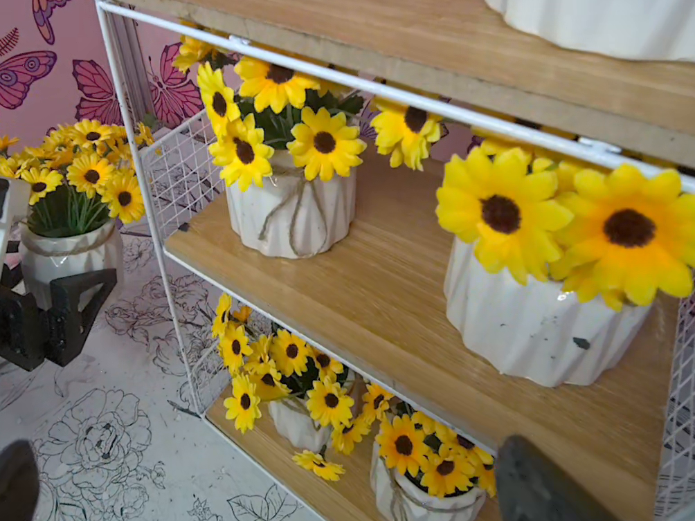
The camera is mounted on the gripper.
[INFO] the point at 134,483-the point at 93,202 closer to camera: point at 93,202
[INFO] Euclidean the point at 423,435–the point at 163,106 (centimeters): 80.2
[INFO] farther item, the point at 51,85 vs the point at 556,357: point at 51,85
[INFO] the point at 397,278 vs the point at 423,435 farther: point at 423,435
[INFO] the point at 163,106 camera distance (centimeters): 89.2
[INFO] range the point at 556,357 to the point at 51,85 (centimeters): 82.8
